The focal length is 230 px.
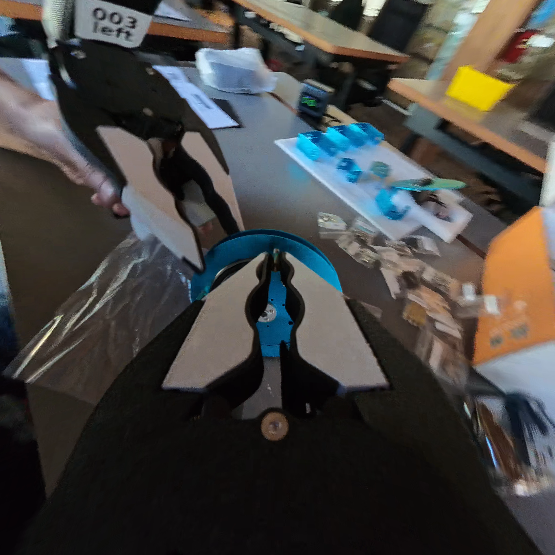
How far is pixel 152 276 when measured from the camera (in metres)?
0.250

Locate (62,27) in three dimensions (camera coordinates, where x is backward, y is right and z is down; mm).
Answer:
(-141, -130, -151)

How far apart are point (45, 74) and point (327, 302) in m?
0.690

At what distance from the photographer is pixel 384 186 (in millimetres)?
463

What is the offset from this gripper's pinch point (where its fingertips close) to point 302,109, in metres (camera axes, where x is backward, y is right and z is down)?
(-0.453, 0.066, -0.422)

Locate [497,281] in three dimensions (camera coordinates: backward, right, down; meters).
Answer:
(-0.325, 0.307, 0.006)

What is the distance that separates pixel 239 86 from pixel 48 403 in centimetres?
70.1

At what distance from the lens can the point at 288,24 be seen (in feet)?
4.529

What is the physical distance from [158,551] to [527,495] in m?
0.325

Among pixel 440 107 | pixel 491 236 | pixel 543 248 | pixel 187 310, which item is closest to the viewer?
pixel 187 310

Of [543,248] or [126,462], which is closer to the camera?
[126,462]

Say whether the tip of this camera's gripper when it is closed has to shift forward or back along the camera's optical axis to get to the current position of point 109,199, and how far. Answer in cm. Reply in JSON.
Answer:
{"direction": "forward", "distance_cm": 4.4}

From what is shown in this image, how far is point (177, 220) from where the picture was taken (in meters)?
0.146

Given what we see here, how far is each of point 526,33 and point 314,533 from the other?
2861mm

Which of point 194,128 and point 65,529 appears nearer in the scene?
point 65,529

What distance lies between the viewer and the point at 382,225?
38.6cm

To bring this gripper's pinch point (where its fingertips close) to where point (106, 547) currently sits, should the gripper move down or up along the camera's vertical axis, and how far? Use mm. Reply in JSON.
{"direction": "down", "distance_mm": 58}

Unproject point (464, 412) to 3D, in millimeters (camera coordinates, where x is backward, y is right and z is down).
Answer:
(-234, 188, 136)

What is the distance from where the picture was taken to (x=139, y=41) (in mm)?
160

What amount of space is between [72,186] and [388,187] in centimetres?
51.6

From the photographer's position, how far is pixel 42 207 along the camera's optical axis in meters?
0.272

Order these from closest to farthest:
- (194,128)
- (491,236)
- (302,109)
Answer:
(194,128), (491,236), (302,109)

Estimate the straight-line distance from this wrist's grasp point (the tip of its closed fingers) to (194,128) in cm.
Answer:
12.3

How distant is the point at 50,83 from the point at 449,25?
4.667 meters

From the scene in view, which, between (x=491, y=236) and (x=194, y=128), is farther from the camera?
(x=491, y=236)

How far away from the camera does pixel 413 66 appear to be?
3.247 m

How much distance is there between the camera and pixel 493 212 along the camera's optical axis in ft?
5.328
